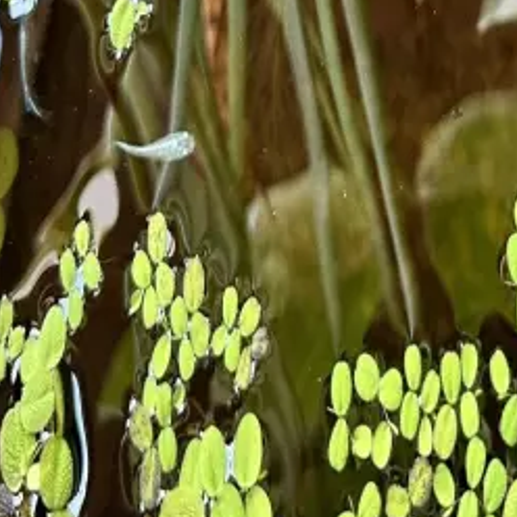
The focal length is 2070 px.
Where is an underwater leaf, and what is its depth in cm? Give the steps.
Pixel: (303, 276)
Opposite edges: (307, 171), (315, 420)
Size in pixels = √((315 - 307)² + (420 - 171)²) = 249 px
Real size ≈ 6.5 cm
Distance from the camera = focal length × real size / size in pixels = 2070 × 6.5 / 249 = 54.0 cm
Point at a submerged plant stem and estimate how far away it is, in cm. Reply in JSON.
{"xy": [307, 111], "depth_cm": 55.1}
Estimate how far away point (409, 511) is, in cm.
52.1
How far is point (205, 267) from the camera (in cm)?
56.2
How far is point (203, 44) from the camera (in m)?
0.571
